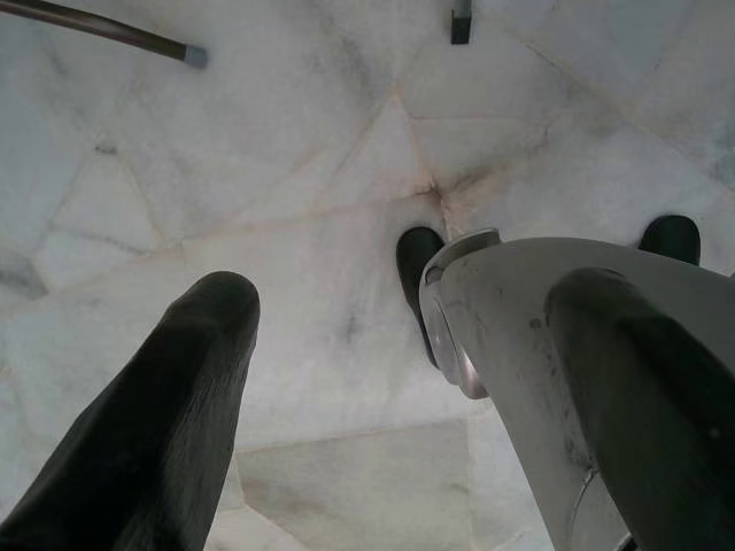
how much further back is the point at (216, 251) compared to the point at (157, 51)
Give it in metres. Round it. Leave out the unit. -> 0.09
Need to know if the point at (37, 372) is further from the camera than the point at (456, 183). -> yep
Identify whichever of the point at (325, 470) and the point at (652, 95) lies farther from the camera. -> point at (325, 470)
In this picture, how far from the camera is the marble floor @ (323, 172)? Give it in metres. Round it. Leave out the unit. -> 0.59
